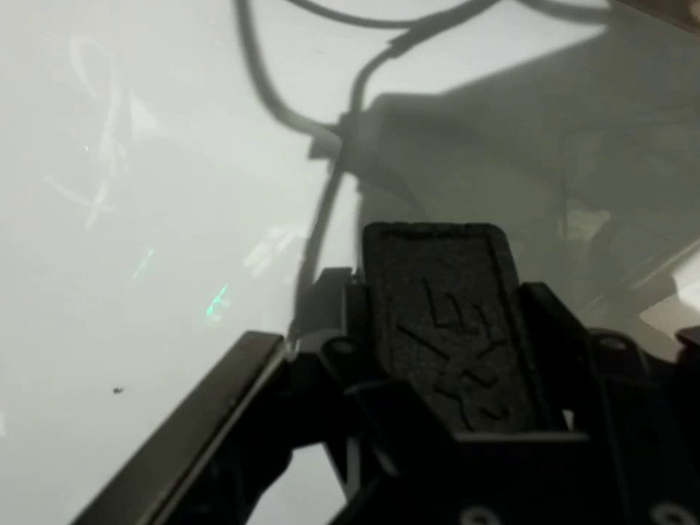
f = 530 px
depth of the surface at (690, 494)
7.3 cm or so.

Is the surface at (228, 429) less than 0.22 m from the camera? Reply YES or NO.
YES

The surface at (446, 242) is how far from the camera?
Around 17.2 cm.

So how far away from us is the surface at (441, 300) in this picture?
15.7 cm or so.

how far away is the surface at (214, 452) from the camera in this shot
I'd estimate 8.9 cm.

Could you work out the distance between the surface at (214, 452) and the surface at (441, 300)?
My estimate is 8.7 cm.

